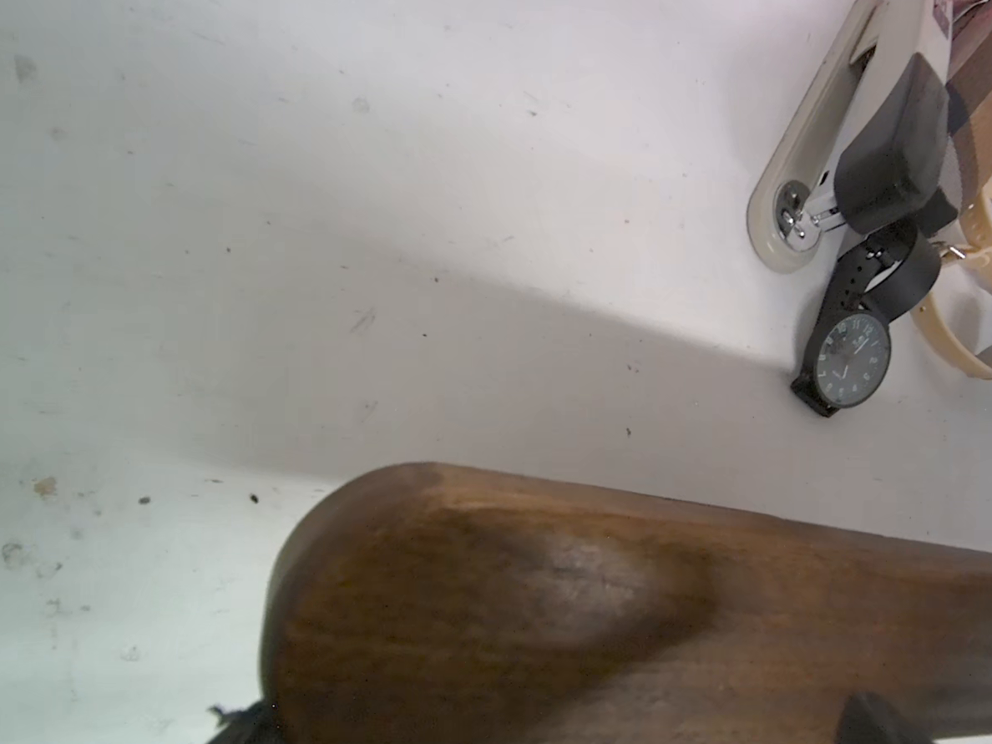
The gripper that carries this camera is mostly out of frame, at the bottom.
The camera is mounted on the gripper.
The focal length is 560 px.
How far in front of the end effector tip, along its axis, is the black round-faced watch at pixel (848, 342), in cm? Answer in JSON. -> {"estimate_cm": 16.3}
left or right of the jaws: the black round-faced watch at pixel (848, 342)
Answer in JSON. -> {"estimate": "right"}
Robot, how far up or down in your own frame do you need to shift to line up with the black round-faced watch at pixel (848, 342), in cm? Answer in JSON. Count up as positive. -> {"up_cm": 0.3}
